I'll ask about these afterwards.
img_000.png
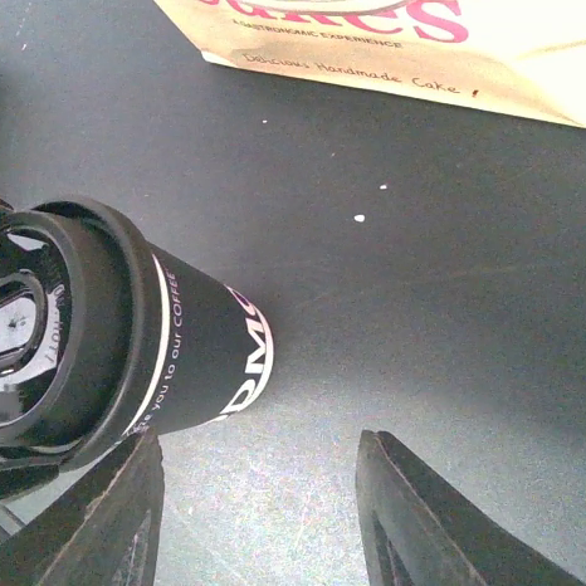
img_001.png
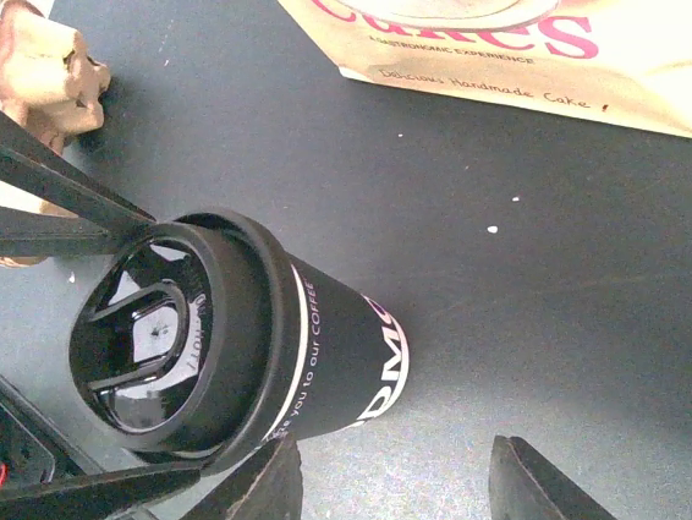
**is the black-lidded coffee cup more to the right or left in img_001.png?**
Left.

